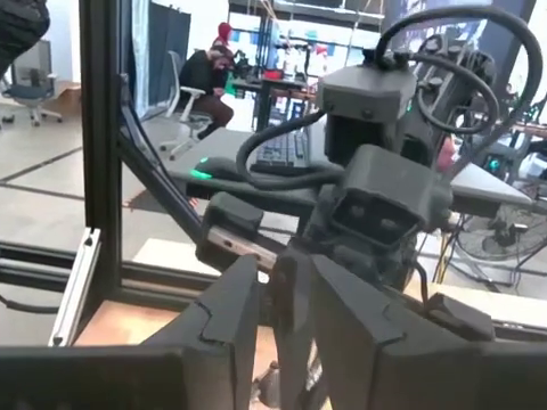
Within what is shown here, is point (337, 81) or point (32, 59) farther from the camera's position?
point (32, 59)

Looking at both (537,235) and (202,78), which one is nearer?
(537,235)

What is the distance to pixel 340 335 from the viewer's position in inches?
3.28

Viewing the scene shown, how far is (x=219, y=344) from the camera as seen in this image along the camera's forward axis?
0.187 ft

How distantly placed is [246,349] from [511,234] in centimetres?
288.0

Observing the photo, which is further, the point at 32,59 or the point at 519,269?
the point at 32,59

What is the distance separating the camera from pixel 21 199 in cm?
247.2

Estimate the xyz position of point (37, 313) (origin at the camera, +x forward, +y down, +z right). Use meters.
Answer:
(0.455, 0.140, -0.305)

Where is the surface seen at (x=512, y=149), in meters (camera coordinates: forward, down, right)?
(4.044, -0.584, 2.519)

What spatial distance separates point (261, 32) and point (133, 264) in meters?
4.127

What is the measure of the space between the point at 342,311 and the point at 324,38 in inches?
178.83

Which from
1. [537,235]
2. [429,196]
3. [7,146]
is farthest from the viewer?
[7,146]

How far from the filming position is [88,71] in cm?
37.5

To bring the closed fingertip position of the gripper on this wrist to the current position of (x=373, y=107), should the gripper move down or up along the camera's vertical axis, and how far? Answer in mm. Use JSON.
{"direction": "up", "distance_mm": 79}

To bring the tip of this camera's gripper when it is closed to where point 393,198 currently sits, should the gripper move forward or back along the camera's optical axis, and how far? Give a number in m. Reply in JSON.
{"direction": "forward", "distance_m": 0.085}

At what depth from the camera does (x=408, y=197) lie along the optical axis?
0.641 feet

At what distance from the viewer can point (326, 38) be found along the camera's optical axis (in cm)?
417.5

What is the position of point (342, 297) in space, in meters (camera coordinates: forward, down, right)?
(0.080, 0.020, 0.015)

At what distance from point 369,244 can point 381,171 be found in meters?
0.046

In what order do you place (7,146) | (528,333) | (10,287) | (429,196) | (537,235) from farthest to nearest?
(7,146) → (537,235) → (528,333) → (10,287) → (429,196)

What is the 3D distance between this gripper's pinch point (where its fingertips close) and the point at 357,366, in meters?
0.040

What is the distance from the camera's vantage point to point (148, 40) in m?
4.336

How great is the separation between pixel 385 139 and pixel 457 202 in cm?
62.2

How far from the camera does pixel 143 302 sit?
48.9 centimetres

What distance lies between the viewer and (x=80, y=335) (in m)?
0.425

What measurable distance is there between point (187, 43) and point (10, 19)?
4295 mm

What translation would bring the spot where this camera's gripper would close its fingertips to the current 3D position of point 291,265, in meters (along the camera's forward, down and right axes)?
(0.095, 0.014, 0.006)
